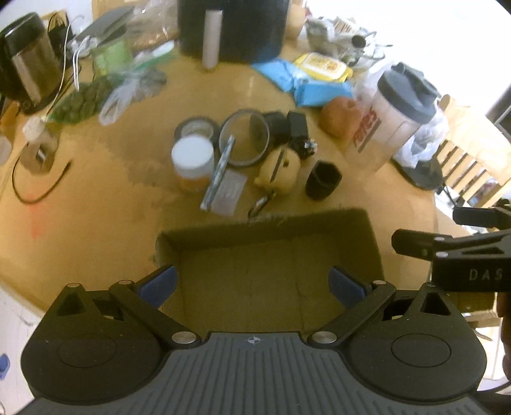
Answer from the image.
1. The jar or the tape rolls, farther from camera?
The tape rolls
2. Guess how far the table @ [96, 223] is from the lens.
289 mm
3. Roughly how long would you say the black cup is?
60 mm
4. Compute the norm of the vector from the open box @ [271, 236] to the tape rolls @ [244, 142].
170 mm
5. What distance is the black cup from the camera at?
333 mm
